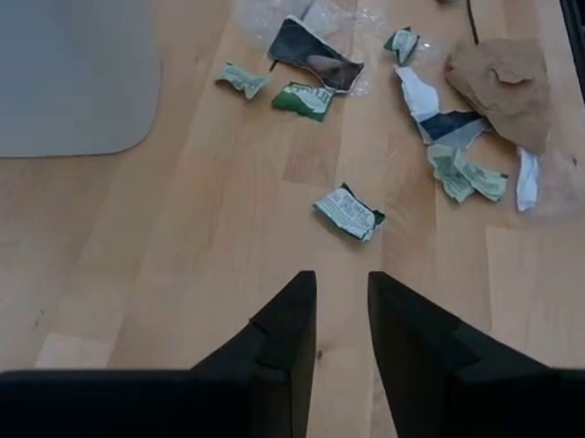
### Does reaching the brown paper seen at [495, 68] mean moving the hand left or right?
right

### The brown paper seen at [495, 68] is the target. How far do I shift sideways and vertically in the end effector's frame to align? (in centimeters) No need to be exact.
right: 18, up: 7

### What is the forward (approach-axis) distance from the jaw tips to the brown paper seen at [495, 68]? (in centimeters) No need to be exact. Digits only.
33

